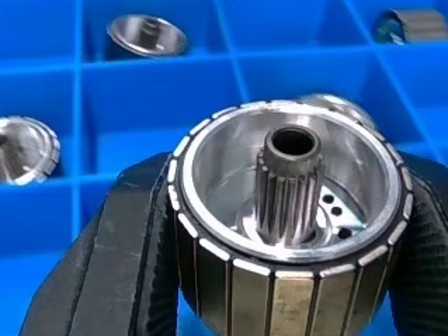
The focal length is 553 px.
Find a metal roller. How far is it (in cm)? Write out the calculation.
Location: (288, 226)
Opposite edges: (177, 229), (405, 229)
Span in the image = 405 - 177 = 228 px
Physical span ≈ 3.1 cm
Depth = focal length × physical span / span in the image = 553 × 3.1 / 228 = 7.5 cm
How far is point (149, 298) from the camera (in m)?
0.063
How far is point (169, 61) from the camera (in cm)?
19.4
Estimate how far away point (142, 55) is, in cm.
21.4
